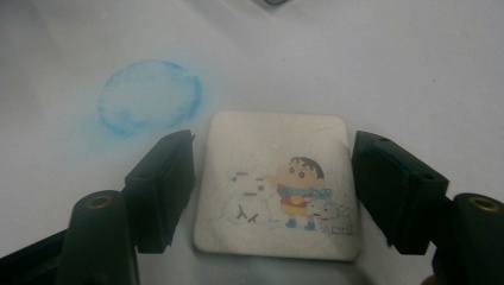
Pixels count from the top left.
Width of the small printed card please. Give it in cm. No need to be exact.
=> It's about 5cm across.
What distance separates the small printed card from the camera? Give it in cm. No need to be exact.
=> 9cm or so.
